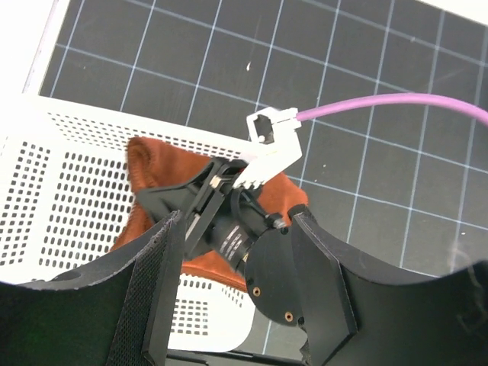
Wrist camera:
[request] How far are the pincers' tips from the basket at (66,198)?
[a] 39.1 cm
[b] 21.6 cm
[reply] [a]
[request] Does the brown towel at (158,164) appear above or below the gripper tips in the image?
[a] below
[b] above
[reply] [b]
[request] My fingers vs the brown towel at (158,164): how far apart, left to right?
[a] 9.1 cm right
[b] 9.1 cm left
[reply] [b]
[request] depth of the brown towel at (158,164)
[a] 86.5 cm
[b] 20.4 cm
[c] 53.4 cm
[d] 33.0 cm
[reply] [d]
